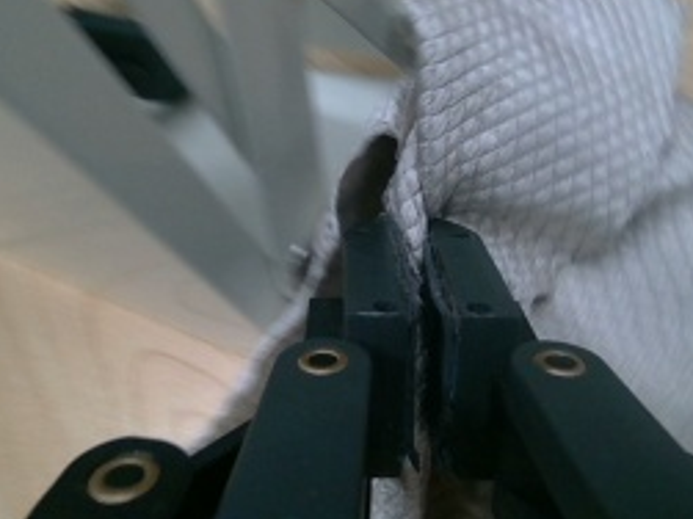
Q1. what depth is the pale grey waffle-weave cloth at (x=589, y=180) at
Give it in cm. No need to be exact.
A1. The camera is 10 cm from the pale grey waffle-weave cloth at (x=589, y=180).

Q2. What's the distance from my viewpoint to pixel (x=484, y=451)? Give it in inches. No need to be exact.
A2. Depth: 3 in.

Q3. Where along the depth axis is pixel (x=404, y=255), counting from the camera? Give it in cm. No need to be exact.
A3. I'd say 10 cm.

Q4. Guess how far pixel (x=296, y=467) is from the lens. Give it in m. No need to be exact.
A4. The depth is 0.06 m.

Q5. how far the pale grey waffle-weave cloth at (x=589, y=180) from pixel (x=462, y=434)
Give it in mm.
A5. Somewhere around 51 mm.

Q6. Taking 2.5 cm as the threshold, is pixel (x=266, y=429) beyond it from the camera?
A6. yes

